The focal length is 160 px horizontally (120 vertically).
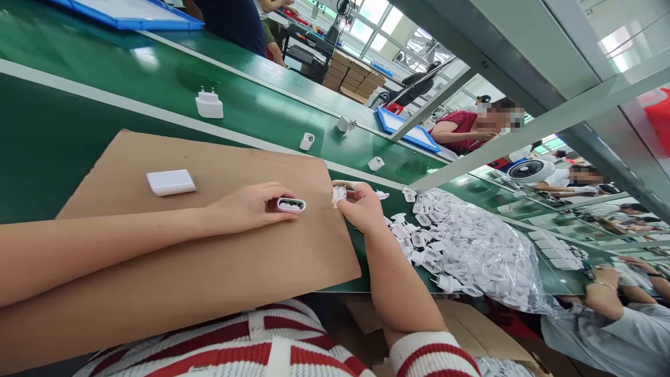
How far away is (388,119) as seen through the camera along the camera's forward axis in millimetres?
949

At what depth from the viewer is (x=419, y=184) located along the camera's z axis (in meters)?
0.571

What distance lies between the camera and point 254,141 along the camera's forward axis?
1.297 feet

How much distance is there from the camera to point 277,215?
263 millimetres

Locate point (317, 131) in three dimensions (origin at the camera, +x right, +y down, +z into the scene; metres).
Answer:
(-0.073, -0.273, 0.583)

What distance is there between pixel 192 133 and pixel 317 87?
2.643ft

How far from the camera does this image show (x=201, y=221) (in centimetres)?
19.6

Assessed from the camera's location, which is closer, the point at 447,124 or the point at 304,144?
the point at 304,144

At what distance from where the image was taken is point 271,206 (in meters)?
0.301

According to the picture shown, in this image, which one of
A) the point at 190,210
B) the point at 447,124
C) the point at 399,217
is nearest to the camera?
the point at 190,210

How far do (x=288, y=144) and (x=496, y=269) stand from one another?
692 millimetres

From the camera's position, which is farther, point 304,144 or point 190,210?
point 304,144

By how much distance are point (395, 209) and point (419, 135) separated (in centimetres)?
99.7

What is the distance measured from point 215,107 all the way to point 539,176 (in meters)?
2.215

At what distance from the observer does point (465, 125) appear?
117.9 cm

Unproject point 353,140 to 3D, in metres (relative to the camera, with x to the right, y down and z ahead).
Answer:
(0.065, -0.275, 0.691)

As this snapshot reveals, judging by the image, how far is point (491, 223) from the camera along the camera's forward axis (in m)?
0.541

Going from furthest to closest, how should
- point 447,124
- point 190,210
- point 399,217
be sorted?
1. point 447,124
2. point 399,217
3. point 190,210

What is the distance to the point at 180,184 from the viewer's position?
242mm

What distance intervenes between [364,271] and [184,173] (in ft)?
1.233

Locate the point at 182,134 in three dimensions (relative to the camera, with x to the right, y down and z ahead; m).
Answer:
(-0.326, -0.152, 0.343)

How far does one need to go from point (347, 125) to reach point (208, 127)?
0.463m
